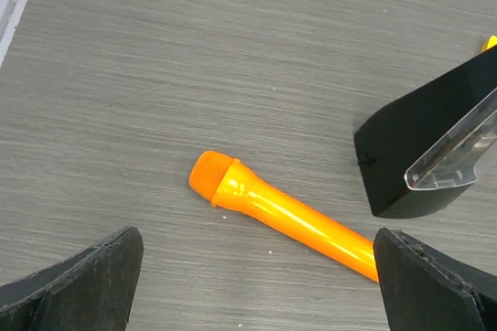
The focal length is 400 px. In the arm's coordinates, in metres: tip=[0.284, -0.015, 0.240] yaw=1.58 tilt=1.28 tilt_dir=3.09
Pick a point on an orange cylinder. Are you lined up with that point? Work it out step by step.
Orange cylinder: pixel (286, 215)
Going straight down, the gripper lands at: (219, 307)
Gap right in the picture ≈ 0.055 m
Gap up in the picture ≈ 0.078 m
Picture right, in the arm's axes = (cos(yaw), sin(yaw)) = (cos(1.58), sin(1.58)) = (-0.009, 1.000)
Picture up, in the arm's axes = (-sin(yaw), cos(yaw)) = (-1.000, -0.009)
Move = gap right * picture right + gap up * picture up = 0.055 * (-0.009, 1.000) + 0.078 * (-1.000, -0.009) = (-0.078, 0.054) m
New position = tip + move = (0.284, -0.015) + (-0.078, 0.054) = (0.206, 0.039) m
Length of the move = sqrt((-0.078)^2 + 0.054^2) = 0.095 m
Lined up (within 0.02 m)? 0.095 >= 0.02, so no
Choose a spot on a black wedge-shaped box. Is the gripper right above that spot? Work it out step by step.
Black wedge-shaped box: pixel (456, 139)
Going straight down, the gripper lands at: (219, 307)
Gap right in the picture ≈ 0.173 m
Gap up in the picture ≈ 0.117 m
Picture right, in the arm's axes = (cos(yaw), sin(yaw)) = (cos(1.58), sin(1.58)) = (-0.009, 1.000)
Picture up, in the arm's axes = (-sin(yaw), cos(yaw)) = (-1.000, -0.009)
Move = gap right * picture right + gap up * picture up = 0.173 * (-0.009, 1.000) + 0.117 * (-1.000, -0.009) = (-0.119, 0.172) m
New position = tip + move = (0.284, -0.015) + (-0.119, 0.172) = (0.165, 0.157) m
Length of the move = sqrt((-0.119)^2 + 0.172^2) = 0.209 m
Lined up (within 0.02 m)? 0.209 >= 0.02, so no
